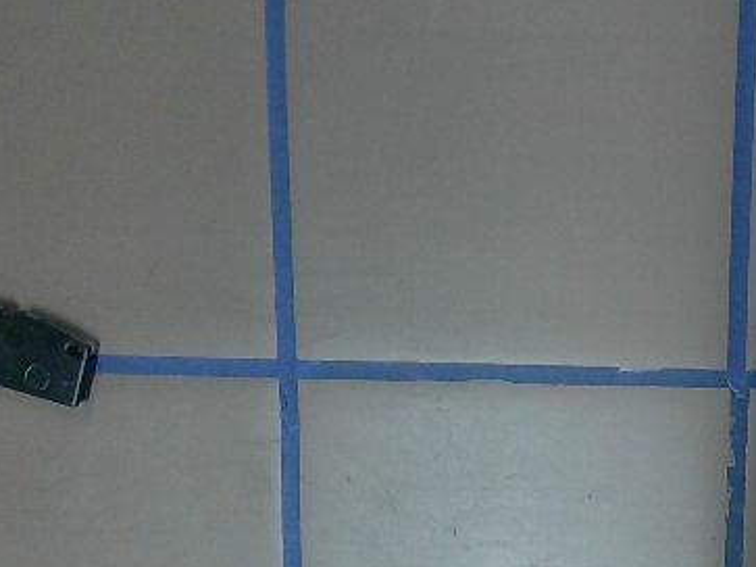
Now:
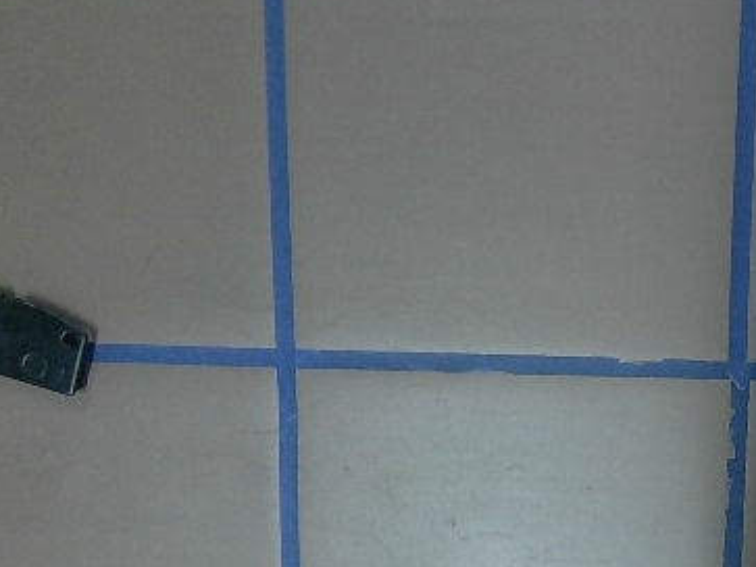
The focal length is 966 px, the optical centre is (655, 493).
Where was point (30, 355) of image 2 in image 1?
[32, 367]
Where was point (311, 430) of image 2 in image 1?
[312, 440]
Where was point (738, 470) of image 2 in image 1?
[738, 477]
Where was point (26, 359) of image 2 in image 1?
[28, 371]
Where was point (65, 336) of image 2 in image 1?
[68, 348]
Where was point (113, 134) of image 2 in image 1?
[115, 147]
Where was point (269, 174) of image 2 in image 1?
[270, 185]
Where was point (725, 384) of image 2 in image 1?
[725, 393]
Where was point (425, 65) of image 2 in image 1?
[425, 77]
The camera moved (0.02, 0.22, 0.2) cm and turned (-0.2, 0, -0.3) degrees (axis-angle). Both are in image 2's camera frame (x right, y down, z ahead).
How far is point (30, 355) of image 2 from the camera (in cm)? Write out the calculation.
Same point in image 1: (32, 367)
Lens distortion: small
Corrected for the turn = (32, 367) rotated by (0.2, 0, 0.3) degrees = (32, 360)
Shift in y = 360 - 355 = 5 px, too small to triangulate
Estimated depth ~ 50.2 cm
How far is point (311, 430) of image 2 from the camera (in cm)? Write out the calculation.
Same point in image 1: (312, 440)
Lens distortion: small
Corrected for the turn = (312, 440) rotated by (0.2, 0, 0.3) degrees = (312, 435)
Shift in y = 435 - 430 = 5 px, too small to triangulate
Estimated depth ~ 51.9 cm
